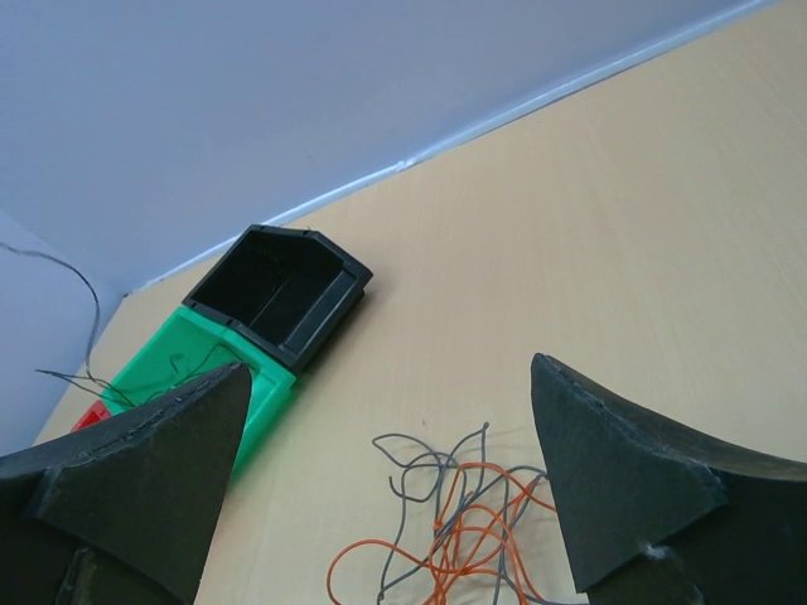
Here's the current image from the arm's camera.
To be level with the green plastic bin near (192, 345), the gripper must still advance 23.0 centimeters.
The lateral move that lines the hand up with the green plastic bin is 22.3 centimeters to the left.
